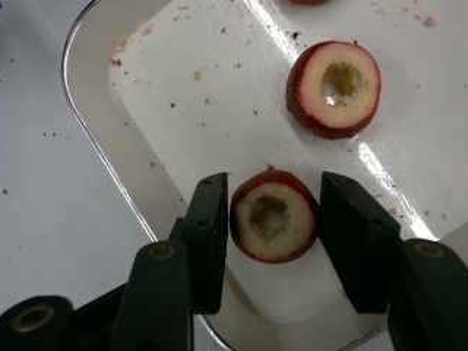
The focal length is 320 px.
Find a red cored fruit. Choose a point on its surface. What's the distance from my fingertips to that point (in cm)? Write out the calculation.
Where the fingertips would meet: pixel (271, 199), depth ~ 11.2 cm
Red cored fruit: pixel (334, 78), depth ~ 10.1 cm
Forward = object depth - fingertip depth = 10.1 - 11.2 = -1.1 cm
Right of the fingertips ~ 1.9 cm
Down from the fingertips ~ -3.9 cm
Total distance = sqrt(forward**2 + right**2 + down**2) = sqrt((-1.1)**2 + 1.9**2 + (-3.9)**2) = 4.5 cm
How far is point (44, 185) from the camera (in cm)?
14.2
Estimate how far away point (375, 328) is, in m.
0.094
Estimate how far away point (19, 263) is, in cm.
14.4
